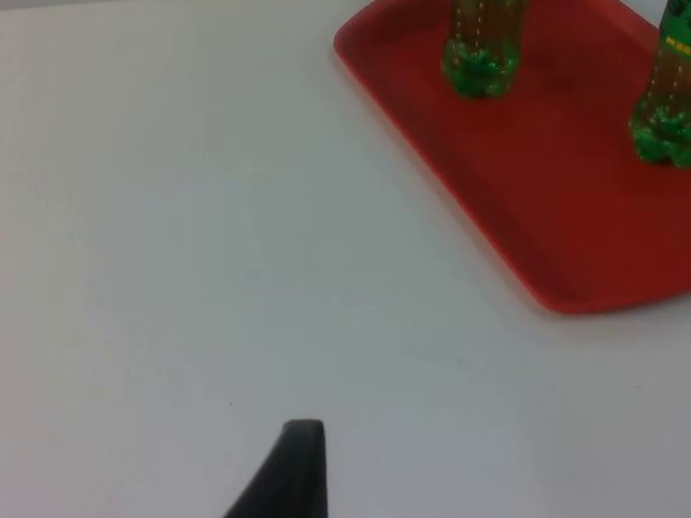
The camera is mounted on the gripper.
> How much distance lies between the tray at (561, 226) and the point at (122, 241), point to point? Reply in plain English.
About 305 millimeters, straight-line.
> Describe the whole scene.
A red tray with rounded corners rests on a plain white surface, and two green, bottle-like objects stand on it, cut off by the edge of the view. Much of the white surface is empty. A dark shape, probably part of the gripper, pokes in from the bottom.
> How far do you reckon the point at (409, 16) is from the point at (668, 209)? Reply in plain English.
About 285 millimeters, straight-line.
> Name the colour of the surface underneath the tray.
White
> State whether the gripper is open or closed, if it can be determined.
Can't tell from this view
